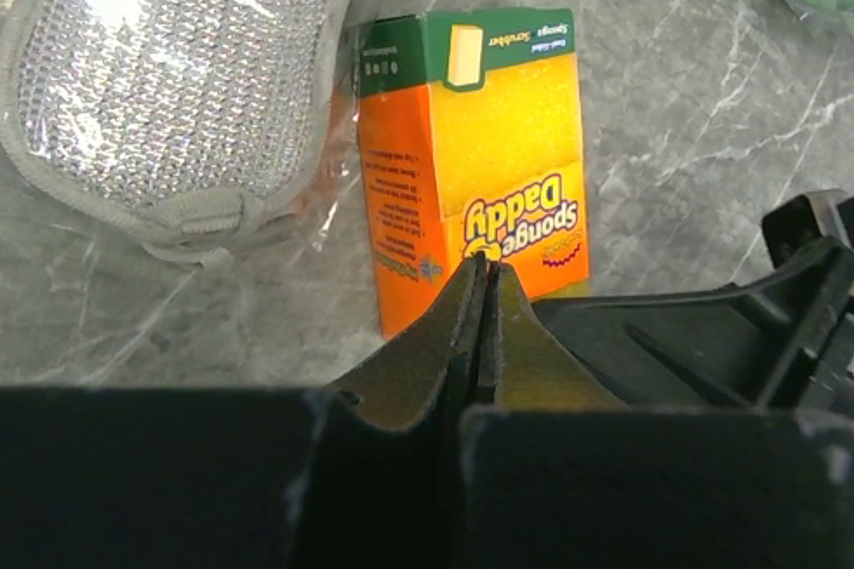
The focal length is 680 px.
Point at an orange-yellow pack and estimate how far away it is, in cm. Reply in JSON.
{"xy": [472, 108], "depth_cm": 25.0}
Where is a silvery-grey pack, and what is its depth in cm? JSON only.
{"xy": [162, 77], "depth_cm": 19.4}
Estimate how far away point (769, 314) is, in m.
0.24
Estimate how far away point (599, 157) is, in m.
0.39
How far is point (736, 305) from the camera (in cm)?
24.3
